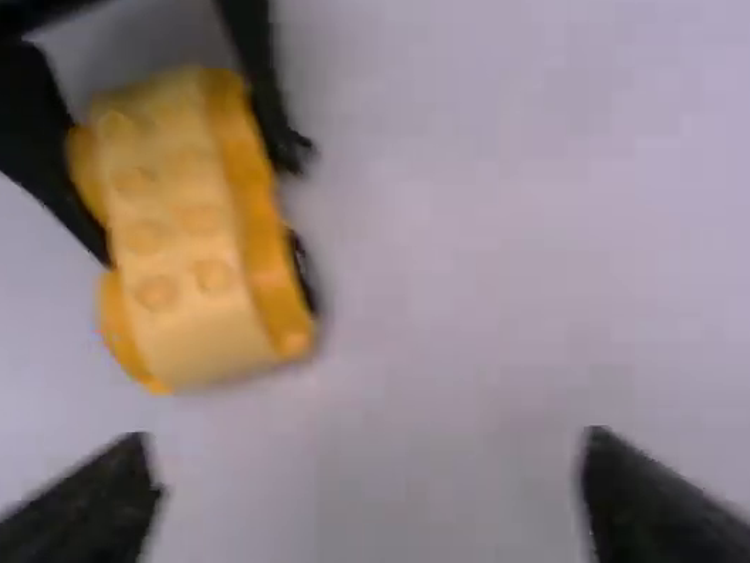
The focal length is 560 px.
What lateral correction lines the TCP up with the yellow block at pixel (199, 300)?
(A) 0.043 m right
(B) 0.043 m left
(B) 0.043 m left
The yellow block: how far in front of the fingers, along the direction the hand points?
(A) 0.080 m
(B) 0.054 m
(B) 0.054 m
